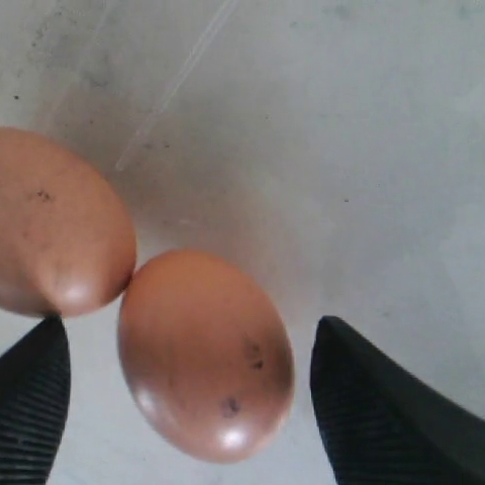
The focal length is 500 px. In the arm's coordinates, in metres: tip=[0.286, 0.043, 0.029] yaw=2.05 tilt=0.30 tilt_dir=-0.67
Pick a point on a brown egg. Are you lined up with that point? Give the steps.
Brown egg: pixel (21, 221)
Going straight down, the gripper lands at: (187, 353)
Error right in the picture ≈ -0.039 m
Error up in the picture ≈ 0.031 m
Picture right, in the arm's axes = (cos(yaw), sin(yaw)) = (cos(2.05), sin(2.05)) = (-0.461, 0.887)
Picture up, in the arm's axes = (-sin(yaw), cos(yaw)) = (-0.887, -0.461)
Move = error right × picture right + error up × picture up = -0.039 × (-0.461, 0.887) + 0.031 × (-0.887, -0.461) = (-0.010, -0.049) m
Goal = tip + move = (0.286, 0.043) + (-0.010, -0.049) = (0.276, -0.006) m
Distance to move = √((-0.010)² + (-0.049)²) = 0.050 m
Lined up (within 0.02 m)? 0.050 ≥ 0.02, so no
